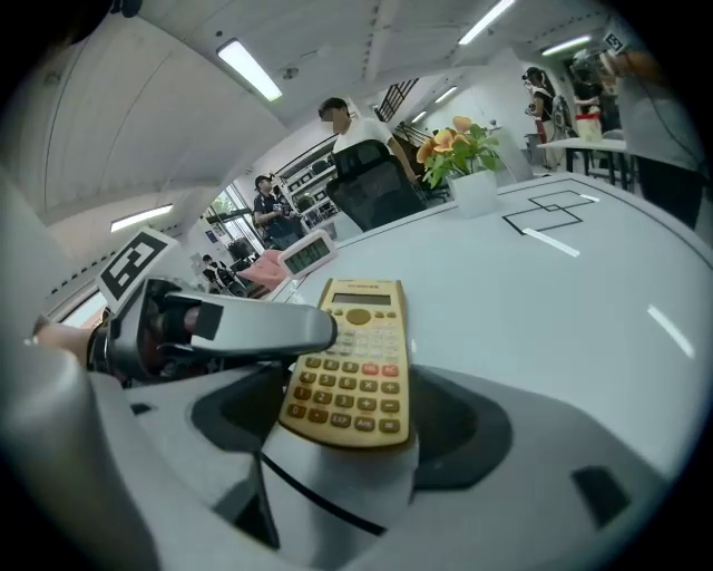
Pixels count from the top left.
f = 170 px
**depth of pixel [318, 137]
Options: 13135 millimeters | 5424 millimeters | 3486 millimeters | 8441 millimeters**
3486 millimeters

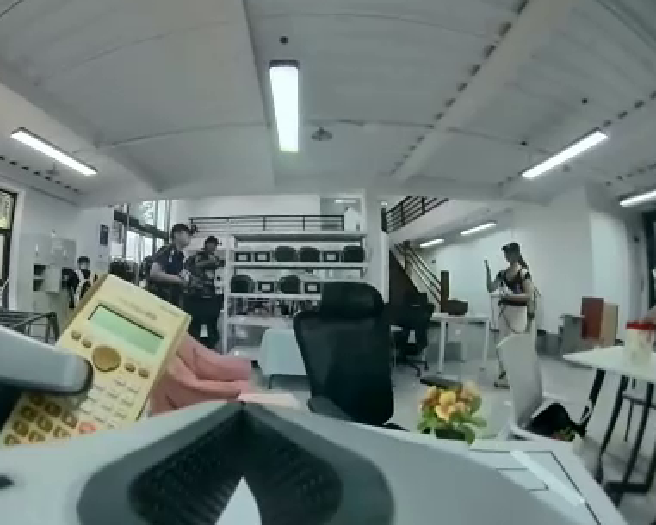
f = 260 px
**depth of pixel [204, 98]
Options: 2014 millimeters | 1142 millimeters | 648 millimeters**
2014 millimeters

